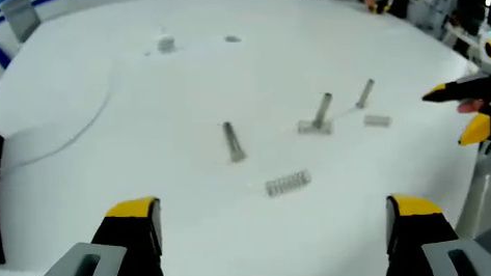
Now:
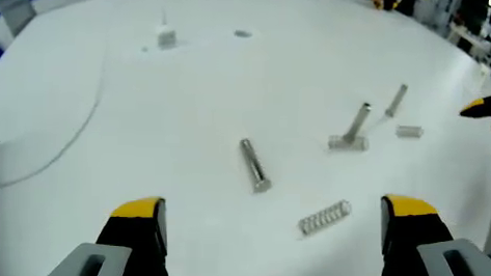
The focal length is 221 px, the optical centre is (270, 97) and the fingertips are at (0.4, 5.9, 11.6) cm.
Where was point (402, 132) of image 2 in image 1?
[369, 120]
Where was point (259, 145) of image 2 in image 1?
[239, 127]
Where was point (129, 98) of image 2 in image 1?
[134, 93]
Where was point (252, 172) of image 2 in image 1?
[232, 146]
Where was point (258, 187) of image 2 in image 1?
[236, 157]
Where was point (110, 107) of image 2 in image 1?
[115, 105]
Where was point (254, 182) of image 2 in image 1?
[233, 153]
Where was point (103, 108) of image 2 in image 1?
[110, 105]
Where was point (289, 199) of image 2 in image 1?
[260, 168]
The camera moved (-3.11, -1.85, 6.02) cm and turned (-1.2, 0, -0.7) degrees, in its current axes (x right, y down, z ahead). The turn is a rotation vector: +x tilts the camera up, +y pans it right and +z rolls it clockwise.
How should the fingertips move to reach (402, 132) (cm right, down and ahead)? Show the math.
Match in image 1: (369, 120)
Lens distortion: too large to triangulate
Estimated depth: about 29.0 cm
Right of the camera: about 20.1 cm
Down from the camera: about 5.3 cm
Offset = (right, down, depth) - fingertips = (20.1, 5.3, 29.0) - (0.4, 5.9, 11.6) = (19.7, -0.6, 17.4) cm
Would the fingertips close on that exact spot? no
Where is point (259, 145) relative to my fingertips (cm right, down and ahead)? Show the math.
Match in image 1: (239, 127)
Lens distortion: small
With the camera's turn undone = (239, 127) rotated by (1.2, 0, 0.7) degrees = (239, 122)
Disparity in y = 122 - 145 = -23 px
Pixels from centre = 122 - 97 = 25 px
Depth = (focal length * move down - pixels from centre * move ahead) / disparity = (221 * (-1.85) - 25 * 6.02) / (-23) = (-408.85 - 150.5) / (-23) = -559.35 / (-23) = 24.3 cm
Right of the camera = (x - centre x) * depth / focal length = (259 - 270) * 24.3 / 221 = -1.2 cm
Down from the camera = (y - centre y) * depth / focal length = (145 - 97) * 24.3 / 221 = 5.3 cm
Offset = (right, down, depth) - fingertips = (-1.2, 5.3, 24.3) - (0.4, 5.9, 11.6) = (-1.6, -0.6, 12.7) cm
Would the fingertips close on that exact spot? no
